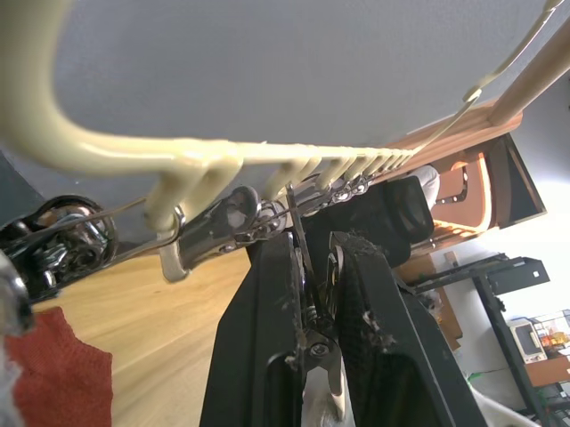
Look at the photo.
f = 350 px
### I want to know how far the surface at 122,306 is from the camera.
A. 153 mm
B. 332 mm
B

### What distance separates the surface at 124,352 from the camera?
A. 447 mm
B. 311 mm
C. 151 mm
D. 217 mm
B

### Between the surface at 122,306 and the surface at 124,352, how far is it?
A. 66 mm
B. 156 mm
C. 102 mm
D. 43 mm
D

